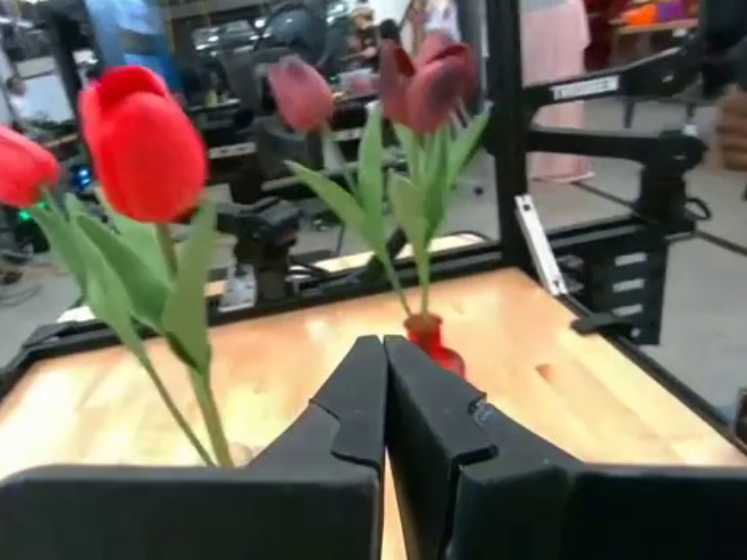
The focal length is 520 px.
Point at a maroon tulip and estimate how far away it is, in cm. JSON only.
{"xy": [303, 94], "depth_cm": 33.6}
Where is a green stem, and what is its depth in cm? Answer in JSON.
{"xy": [200, 384], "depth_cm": 23.9}
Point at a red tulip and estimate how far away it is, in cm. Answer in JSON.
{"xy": [10, 165], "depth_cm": 25.8}
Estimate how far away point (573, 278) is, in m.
0.778
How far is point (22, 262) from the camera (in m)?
4.235
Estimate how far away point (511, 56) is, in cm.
65.2
